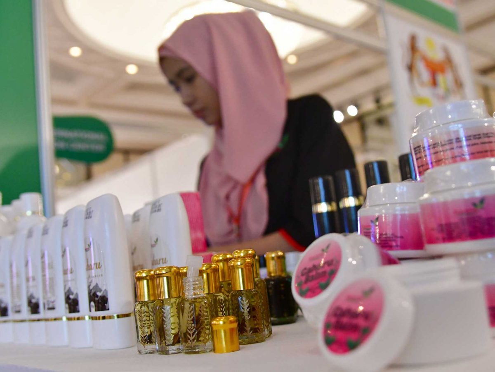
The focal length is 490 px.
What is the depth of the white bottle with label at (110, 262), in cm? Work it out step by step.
Edge pixels: (103, 194), (116, 349)
Real size ≈ 17.6 cm
Size in the image = √((116 - 103)² + (349 - 194)²) = 156 px
Depth = focal length · real size / size in the image = 490 · 17.6 / 156 = 55.3 cm
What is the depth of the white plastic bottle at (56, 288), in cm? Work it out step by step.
Edge pixels: (51, 217), (56, 346)
Real size ≈ 17.3 cm
Size in the image = √((56 - 51)² + (346 - 217)²) = 129 px
Depth = focal length · real size / size in the image = 490 · 17.3 / 129 = 65.7 cm
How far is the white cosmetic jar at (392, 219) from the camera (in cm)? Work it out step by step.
Edge pixels: (396, 182), (396, 258)
Real size ≈ 6.5 cm
Size in the image = 258 - 182 = 76 px
Depth = focal length · real size / size in the image = 490 · 6.5 / 76 = 41.9 cm
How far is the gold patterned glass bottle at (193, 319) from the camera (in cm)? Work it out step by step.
Edge pixels: (192, 276), (196, 353)
Real size ≈ 7.2 cm
Size in the image = √((196 - 192)² + (353 - 276)²) = 77 px
Depth = focal length · real size / size in the image = 490 · 7.2 / 77 = 45.8 cm
